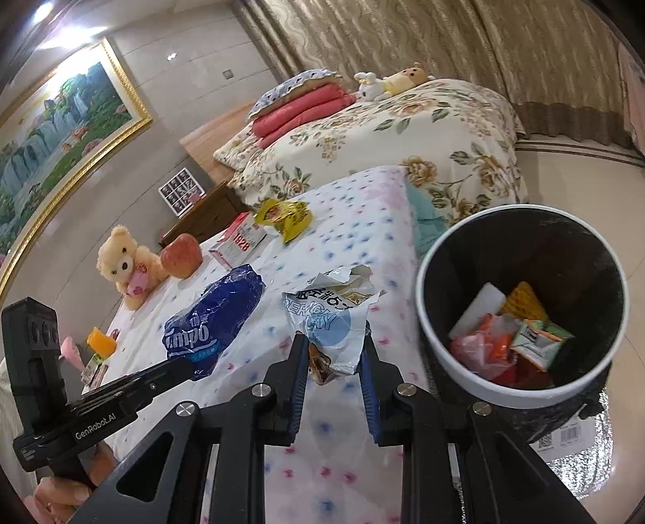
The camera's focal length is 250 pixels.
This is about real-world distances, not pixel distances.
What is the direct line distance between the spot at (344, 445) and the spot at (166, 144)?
It's about 1978 mm.
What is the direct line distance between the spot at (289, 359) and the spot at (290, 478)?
It's about 95 mm.
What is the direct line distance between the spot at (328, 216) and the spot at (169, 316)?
It's about 321 mm.
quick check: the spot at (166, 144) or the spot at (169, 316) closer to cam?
The spot at (169, 316) is closest.
